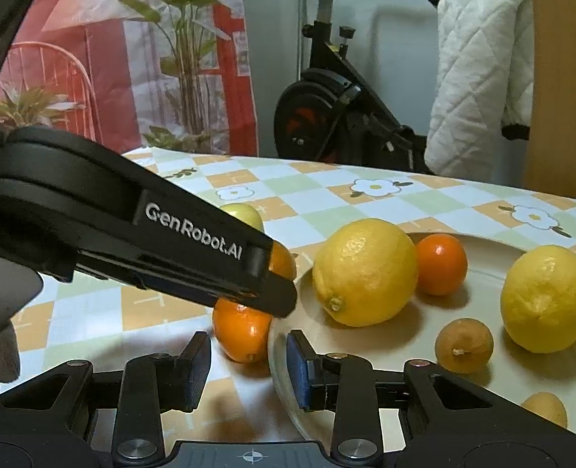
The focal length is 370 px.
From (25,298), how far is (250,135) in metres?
1.16

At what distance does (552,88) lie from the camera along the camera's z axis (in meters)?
0.44

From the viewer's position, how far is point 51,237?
0.09 m

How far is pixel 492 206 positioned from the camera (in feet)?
1.16

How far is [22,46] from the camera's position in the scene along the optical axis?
67.4cm

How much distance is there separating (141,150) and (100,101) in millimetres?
382

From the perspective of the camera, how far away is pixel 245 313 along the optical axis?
17.9 cm

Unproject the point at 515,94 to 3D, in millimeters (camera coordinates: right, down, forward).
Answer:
(477, -291, 634)

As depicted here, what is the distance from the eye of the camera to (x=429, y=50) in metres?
1.16

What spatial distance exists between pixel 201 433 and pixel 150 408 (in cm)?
10.1

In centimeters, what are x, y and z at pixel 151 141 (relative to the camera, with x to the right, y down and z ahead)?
(-38.9, -27.0, 100.8)

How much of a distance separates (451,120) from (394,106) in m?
0.71

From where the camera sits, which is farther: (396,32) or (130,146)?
(396,32)

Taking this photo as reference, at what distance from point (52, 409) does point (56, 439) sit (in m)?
0.01

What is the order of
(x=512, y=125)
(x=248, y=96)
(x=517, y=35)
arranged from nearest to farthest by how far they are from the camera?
(x=517, y=35) → (x=512, y=125) → (x=248, y=96)

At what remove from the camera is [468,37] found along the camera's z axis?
62.7cm

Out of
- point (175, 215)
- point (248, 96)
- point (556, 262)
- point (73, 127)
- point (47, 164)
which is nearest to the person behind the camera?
point (47, 164)

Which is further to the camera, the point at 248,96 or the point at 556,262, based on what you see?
the point at 248,96

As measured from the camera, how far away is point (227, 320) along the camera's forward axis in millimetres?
180

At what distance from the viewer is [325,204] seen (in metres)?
0.37

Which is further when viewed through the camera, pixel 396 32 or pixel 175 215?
pixel 396 32

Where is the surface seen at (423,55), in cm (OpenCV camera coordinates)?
(50.2, -64.8, 119.1)

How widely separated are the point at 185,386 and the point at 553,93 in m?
0.63
